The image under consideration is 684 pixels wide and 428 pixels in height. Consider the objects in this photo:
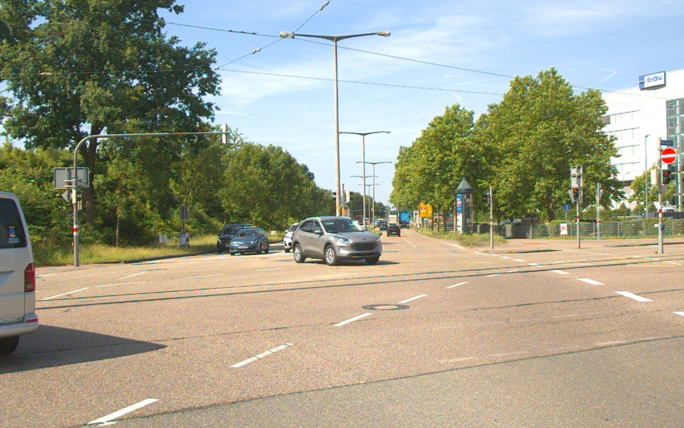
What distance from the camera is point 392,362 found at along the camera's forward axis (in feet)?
26.1

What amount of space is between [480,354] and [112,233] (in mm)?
46896

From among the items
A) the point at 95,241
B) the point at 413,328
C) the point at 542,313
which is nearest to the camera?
the point at 413,328

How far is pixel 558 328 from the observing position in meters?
10.2

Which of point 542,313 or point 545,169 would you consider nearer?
point 542,313

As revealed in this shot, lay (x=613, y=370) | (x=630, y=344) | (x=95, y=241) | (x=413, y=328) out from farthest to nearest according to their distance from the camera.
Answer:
(x=95, y=241) > (x=413, y=328) > (x=630, y=344) > (x=613, y=370)

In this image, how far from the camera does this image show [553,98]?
69452 mm

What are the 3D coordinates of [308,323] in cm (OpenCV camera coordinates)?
(-52, 160, 1098)

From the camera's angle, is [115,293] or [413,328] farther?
[115,293]

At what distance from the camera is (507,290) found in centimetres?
1518

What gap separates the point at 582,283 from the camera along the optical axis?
16.2 metres

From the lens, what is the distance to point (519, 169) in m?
68.8

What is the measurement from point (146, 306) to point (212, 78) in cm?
3853

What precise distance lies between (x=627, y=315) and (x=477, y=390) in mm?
5661

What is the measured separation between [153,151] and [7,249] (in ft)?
121

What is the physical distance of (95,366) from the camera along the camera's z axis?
8.08 m

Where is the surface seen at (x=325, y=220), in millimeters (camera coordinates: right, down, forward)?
(-620, 237, 26474)

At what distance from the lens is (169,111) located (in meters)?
48.9

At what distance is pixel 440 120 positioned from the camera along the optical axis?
242 ft

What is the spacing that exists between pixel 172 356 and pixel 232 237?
3333cm

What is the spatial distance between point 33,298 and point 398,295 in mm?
8169

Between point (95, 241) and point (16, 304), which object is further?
point (95, 241)

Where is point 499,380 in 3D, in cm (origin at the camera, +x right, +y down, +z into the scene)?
(153, 154, 698)
